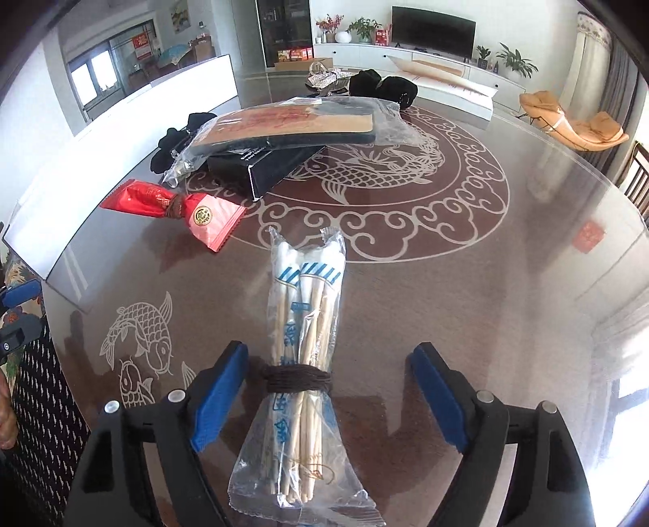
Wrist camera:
Operator: So how far away from us is the spot at (341, 107) in this picture (centimeters)? Digits only.
Robot: 18.4
Operator: What's the distance from my viewpoint to the black box seen at (268, 166) (centimeters)? Digits only.
Robot: 17.9
Operator: hey which is further back, the silvery wrapper seen at (325, 79) or the spot at (382, 311)
Robot: silvery wrapper seen at (325, 79)
Operator: Depth reading at the red tied packet seen at (179, 207) (centimeters)? Digits only.
Robot: 15.4
Operator: The spot at (366, 371) is how far from the camera (centimeters)? Digits only.
Robot: 12.0
Operator: Checking: how far is the spot at (467, 219) from my camera right now (centimeters)? Digits only.
Robot: 17.1
